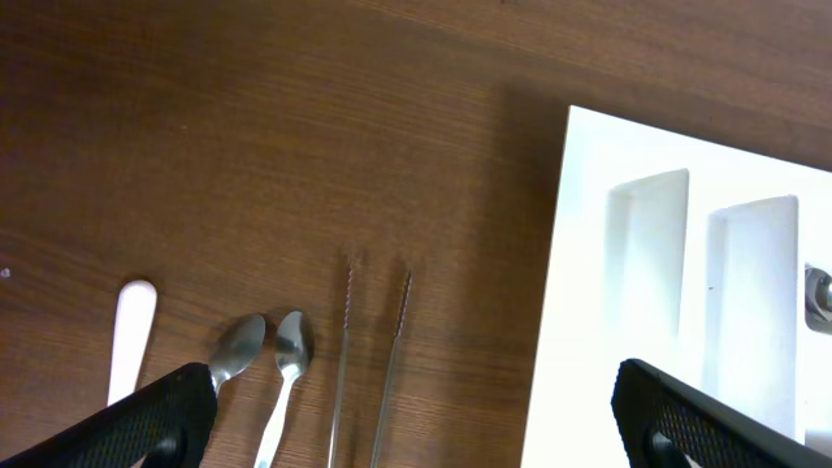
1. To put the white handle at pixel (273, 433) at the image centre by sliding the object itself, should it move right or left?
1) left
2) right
2) right
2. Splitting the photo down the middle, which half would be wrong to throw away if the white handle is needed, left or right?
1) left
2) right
1) left
